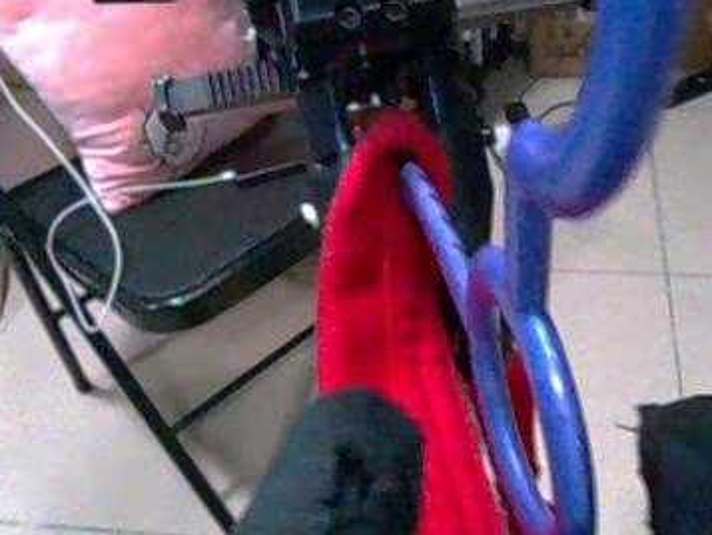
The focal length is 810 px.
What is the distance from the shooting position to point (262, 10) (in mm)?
220

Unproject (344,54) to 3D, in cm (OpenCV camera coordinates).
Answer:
(-0.2, -5.0, 19.7)

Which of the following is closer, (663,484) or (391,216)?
(663,484)

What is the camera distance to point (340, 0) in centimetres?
19.1

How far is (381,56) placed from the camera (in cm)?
20.2

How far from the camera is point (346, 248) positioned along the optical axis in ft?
0.490

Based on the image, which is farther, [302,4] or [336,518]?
[302,4]

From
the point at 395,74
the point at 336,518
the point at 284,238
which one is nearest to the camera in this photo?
the point at 336,518

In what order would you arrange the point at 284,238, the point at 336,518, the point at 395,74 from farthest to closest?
the point at 284,238, the point at 395,74, the point at 336,518

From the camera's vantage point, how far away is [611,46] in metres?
0.059

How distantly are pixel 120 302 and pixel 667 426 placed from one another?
84.1 cm

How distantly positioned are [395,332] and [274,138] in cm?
89.5

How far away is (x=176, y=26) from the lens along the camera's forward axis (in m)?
0.930

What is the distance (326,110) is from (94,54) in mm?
770

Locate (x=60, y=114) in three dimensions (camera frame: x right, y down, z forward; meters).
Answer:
(-0.317, -0.164, 0.941)

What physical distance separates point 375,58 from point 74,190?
885mm

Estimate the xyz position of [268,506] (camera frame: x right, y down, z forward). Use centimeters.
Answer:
(-0.8, 2.1, 7.2)

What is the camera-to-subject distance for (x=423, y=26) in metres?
0.194

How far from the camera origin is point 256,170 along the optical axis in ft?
3.198

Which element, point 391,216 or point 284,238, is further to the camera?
point 284,238

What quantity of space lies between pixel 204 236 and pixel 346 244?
774 mm

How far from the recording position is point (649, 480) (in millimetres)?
84

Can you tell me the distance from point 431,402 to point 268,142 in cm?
90.2
